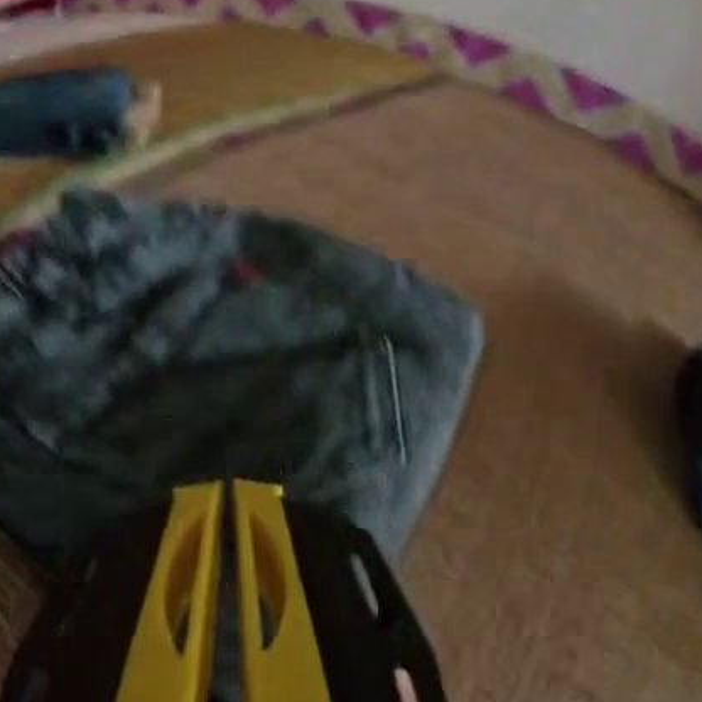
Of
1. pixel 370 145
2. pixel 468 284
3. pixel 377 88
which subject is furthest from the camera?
pixel 377 88

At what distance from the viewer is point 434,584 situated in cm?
26.7

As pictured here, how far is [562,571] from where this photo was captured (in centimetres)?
30.1

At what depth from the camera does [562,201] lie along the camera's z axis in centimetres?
89.1

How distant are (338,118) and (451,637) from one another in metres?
0.88

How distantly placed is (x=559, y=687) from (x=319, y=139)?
2.555 feet

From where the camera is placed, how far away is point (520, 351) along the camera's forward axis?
18.54 inches

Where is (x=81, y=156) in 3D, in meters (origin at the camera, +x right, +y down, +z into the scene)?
(-0.336, -0.284, 0.561)

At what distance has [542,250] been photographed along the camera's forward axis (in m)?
0.68

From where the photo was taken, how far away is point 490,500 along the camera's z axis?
1.070ft

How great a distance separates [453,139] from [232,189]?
590 mm

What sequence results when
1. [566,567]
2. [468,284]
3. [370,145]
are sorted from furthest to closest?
[370,145]
[468,284]
[566,567]

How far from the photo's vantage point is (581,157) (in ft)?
4.18

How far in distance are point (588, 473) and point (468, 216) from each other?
41.1cm

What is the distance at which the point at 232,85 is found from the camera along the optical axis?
0.94 meters

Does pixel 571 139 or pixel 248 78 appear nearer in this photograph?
pixel 248 78

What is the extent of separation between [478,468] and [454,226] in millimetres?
384

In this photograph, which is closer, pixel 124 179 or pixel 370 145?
pixel 124 179

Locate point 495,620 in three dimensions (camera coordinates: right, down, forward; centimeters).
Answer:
(9.8, 15.7, 26.0)

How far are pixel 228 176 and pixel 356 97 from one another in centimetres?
60.9

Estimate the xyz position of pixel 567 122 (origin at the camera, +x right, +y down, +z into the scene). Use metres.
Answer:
(0.834, -0.877, 1.679)

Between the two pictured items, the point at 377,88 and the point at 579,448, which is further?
the point at 377,88

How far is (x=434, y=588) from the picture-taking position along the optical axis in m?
0.27
